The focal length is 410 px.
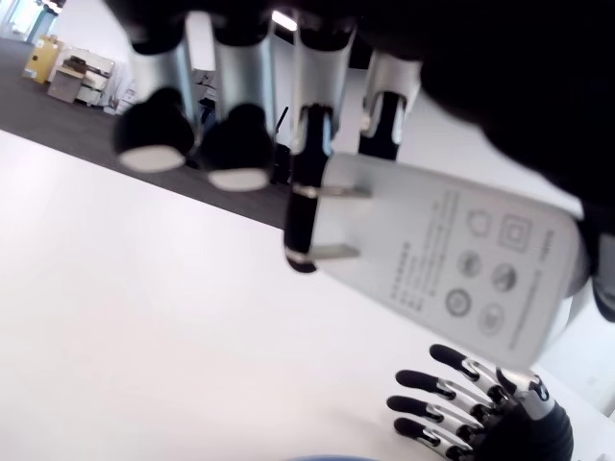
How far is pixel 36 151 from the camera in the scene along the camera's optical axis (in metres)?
0.44

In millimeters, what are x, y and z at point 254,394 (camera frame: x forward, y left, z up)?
(247, 34, -107)

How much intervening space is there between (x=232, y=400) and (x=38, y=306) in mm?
135

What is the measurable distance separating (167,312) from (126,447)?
146 millimetres

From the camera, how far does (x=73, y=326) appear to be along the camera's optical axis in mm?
204

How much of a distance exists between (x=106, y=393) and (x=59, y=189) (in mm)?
296

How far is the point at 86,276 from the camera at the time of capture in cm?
26.2

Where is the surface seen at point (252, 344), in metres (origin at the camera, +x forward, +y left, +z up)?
(0.309, 0.043, -0.089)

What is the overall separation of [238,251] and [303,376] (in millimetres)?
246

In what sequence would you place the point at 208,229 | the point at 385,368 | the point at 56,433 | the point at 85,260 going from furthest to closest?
the point at 208,229, the point at 385,368, the point at 85,260, the point at 56,433

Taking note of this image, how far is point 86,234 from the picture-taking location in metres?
0.32

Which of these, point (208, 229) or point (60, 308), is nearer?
point (60, 308)

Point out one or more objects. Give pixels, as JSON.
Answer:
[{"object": "charger", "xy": [453, 273]}]

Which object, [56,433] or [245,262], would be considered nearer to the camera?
[56,433]

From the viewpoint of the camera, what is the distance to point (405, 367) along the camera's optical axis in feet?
1.35

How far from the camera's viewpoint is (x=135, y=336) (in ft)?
0.77

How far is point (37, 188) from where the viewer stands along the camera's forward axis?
344mm

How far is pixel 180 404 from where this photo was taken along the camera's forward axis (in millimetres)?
199
